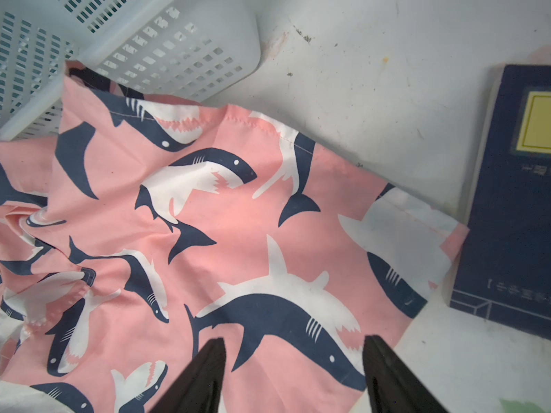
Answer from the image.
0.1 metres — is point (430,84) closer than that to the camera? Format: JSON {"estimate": false}
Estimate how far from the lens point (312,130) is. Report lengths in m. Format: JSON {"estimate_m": 0.191}
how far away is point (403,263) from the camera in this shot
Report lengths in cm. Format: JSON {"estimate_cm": 14.4}
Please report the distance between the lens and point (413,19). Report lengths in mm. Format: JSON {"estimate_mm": 167}
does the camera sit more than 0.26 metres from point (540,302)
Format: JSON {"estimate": false}
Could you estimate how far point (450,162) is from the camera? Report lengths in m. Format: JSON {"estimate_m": 0.143}
